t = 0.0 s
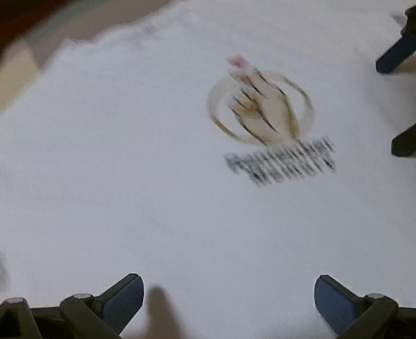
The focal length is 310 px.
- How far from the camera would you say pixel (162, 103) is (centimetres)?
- About 25.5 centimeters.
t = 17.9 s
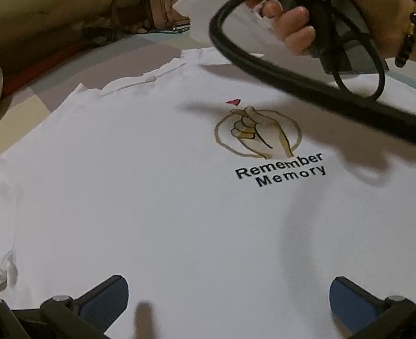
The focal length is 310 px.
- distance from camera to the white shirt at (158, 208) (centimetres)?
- About 21.5 centimeters.
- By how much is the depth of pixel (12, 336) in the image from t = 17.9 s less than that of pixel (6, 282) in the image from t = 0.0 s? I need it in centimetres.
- 11.8 centimeters.
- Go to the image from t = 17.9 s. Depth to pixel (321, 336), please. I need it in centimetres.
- About 13.4 centimeters.
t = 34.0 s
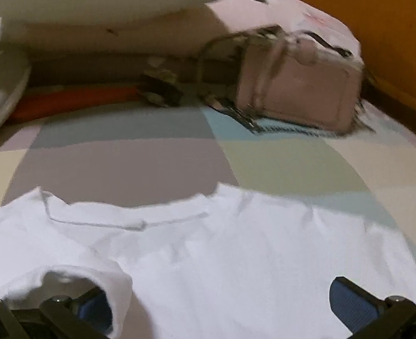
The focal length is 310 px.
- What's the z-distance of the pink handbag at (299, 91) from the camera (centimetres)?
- About 47.3 centimeters.
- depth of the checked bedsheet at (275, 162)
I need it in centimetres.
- About 37.0 centimeters.
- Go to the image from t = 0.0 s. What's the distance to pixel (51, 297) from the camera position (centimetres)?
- About 17.1 centimeters.
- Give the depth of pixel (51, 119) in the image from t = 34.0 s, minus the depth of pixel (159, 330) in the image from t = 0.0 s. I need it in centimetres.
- 25.6 centimeters.
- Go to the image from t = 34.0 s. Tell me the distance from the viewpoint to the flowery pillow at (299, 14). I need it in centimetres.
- About 62.9 centimeters.
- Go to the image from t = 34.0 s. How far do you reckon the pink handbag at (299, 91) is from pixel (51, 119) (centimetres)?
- About 38.4 centimeters.
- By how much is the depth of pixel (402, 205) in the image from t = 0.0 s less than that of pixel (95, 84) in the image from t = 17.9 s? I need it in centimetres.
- 24.0 centimeters.
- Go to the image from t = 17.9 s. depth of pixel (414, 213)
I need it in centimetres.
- About 18.9 centimeters.
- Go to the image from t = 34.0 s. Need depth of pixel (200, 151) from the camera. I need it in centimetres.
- About 37.0 centimeters.
